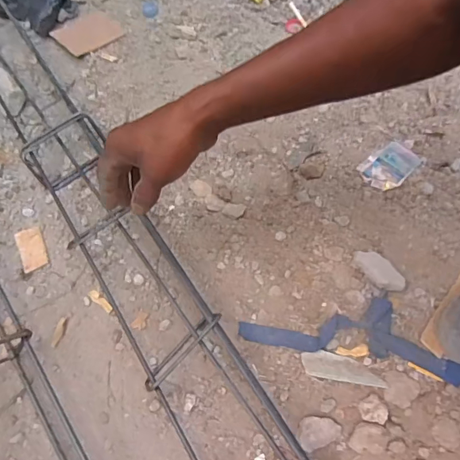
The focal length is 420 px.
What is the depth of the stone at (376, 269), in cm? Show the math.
Endpoints: (359, 251), (400, 291)
Real size ≈ 7.7 cm
Apparent size = √((400 - 359)² + (291 - 251)²) = 57 px
Depth = focal length × real size / apparent size = 420 × 7.7 / 57 = 56.7 cm
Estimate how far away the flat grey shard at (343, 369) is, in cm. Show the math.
Endpoints: (303, 367), (384, 380)
Real size ≈ 10.1 cm
Apparent size = √((384 - 303)² + (380 - 367)²) = 82 px
Depth = focal length × real size / apparent size = 420 × 10.1 / 82 = 51.7 cm
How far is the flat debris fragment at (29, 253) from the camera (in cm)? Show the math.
Endpoints: (25, 229), (36, 270)
Real size ≈ 6.3 cm
Apparent size = √((36 - 25)² + (270 - 229)²) = 42 px
Depth = focal length × real size / apparent size = 420 × 6.3 / 42 = 63.0 cm
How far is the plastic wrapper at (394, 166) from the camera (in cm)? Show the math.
Endpoints: (369, 185), (408, 148)
Real size ≈ 8.3 cm
Apparent size = √((408 - 369)² + (185 - 148)²) = 54 px
Depth = focal length × real size / apparent size = 420 × 8.3 / 54 = 64.6 cm
